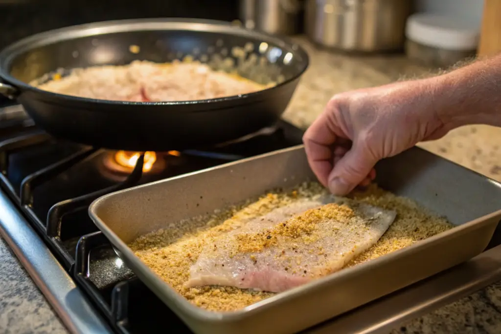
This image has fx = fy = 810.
What's the z-distance of point (224, 261) from the camera? Answer in centimetres.
63.6 cm.
Under 50 cm from the camera, the gas burner? Answer yes or no.
No.
The raw fish fillet at (291, 245) is how far from the camera? Answer in centimetres.
65.2 cm.
